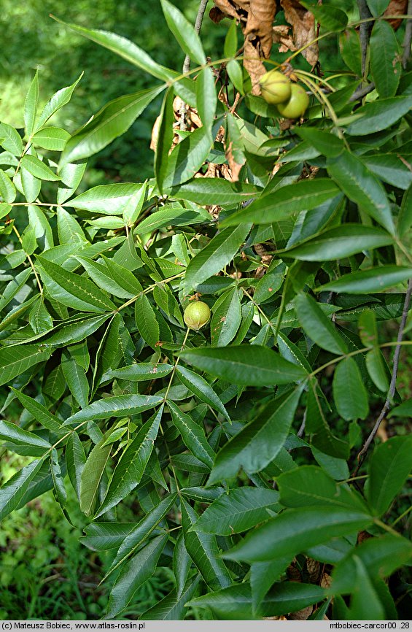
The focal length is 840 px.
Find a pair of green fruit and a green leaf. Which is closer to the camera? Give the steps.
Pair of green fruit: at (284, 94), depth ≈ 74.1 cm
Green leaf: at (297, 532), depth ≈ 65.5 cm
Comparison: 65.5 < 74.1
Closer: green leaf
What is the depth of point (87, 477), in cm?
92.6
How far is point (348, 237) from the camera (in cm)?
68.1
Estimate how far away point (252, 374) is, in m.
0.73
